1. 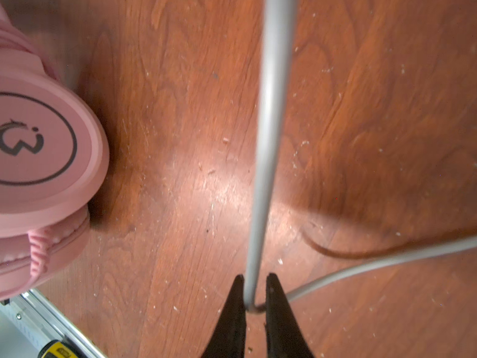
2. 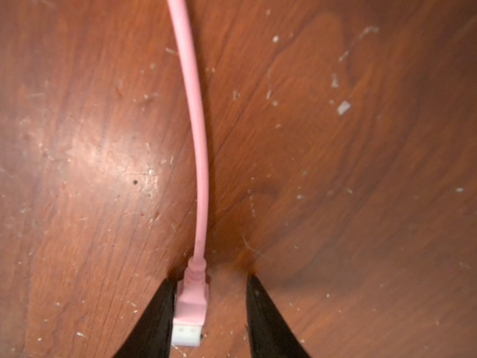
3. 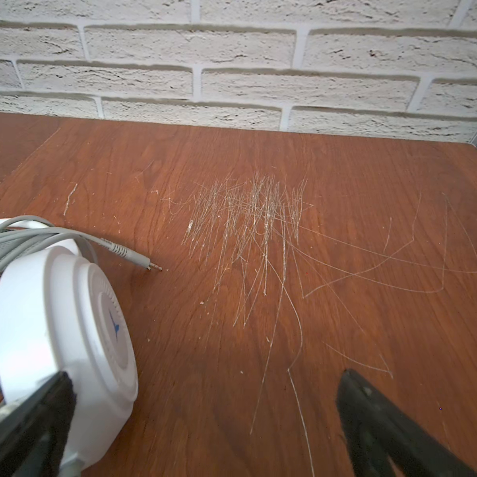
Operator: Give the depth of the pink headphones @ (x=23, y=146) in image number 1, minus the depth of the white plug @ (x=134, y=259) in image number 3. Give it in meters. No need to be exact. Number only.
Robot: -0.10
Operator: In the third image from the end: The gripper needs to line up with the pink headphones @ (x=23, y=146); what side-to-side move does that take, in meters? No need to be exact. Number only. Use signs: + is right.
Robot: -0.13
